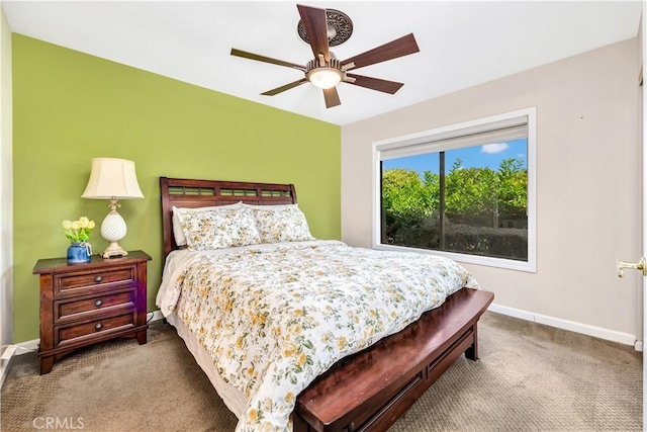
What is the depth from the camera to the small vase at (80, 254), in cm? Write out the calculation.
Opposite edges: (66, 252), (91, 252)
Physical size across the line of sight ~ 19.3 cm
Apparent size = 91 - 66 = 25 px
Focal length ~ 290 px
Distance = focal length * physical size / apparent size = 290 * 19.3 / 25 = 223.9 cm
